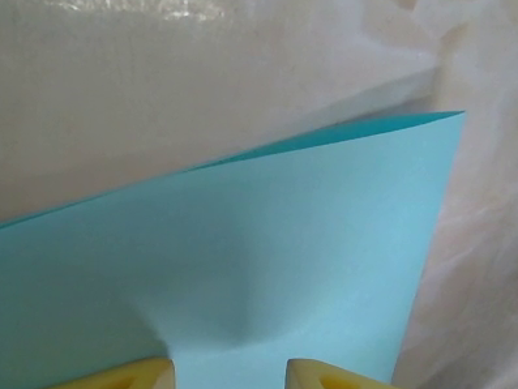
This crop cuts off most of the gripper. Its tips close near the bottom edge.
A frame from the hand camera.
- Image-frame vertical shift to point the gripper at the paper near (x=204, y=257): up
- the paper near (x=204, y=257) L-R distance from jaws: left 0.4 cm
